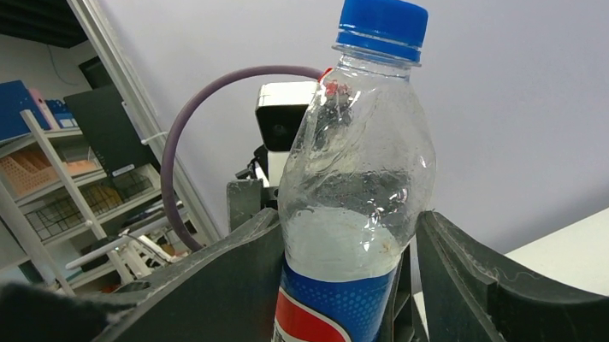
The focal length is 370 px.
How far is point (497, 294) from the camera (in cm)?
6.9
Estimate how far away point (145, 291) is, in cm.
6.9
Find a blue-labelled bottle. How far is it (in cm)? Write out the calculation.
Pixel: (357, 182)
Edges: (284, 170), (416, 217)
Size in the image = √((416 - 284)² + (217 - 170)²) = 140 px
Real size ≈ 4.9 cm
Distance = focal length · real size / size in the image = 370 · 4.9 / 140 = 13.0 cm
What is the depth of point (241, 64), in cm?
73.9
